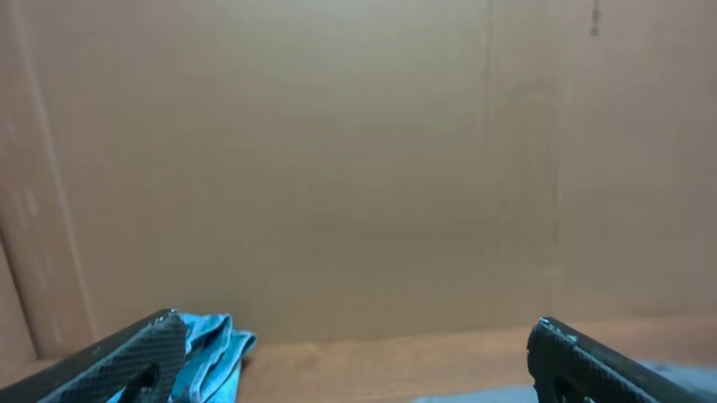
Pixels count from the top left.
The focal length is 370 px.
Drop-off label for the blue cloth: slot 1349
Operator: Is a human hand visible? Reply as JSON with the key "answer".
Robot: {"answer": "no"}
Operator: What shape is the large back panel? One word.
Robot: Rectangular
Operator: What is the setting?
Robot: Inside a cardboard box
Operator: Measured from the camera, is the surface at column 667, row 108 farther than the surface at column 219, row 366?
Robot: Yes.
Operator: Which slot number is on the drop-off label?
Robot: The drop-off label says slot 1349.
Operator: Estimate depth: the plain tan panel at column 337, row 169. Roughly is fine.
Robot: 591 millimetres or so.
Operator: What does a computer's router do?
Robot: Forwards data between networks
